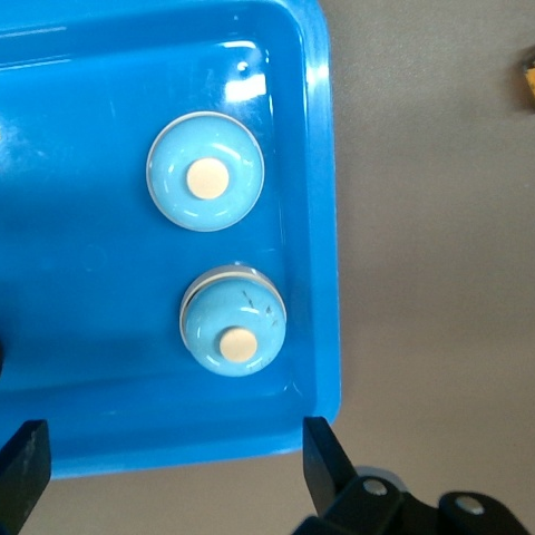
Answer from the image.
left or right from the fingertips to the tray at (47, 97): left
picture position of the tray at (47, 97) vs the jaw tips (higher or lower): higher
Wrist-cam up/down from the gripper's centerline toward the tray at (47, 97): up
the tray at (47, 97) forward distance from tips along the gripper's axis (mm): 83
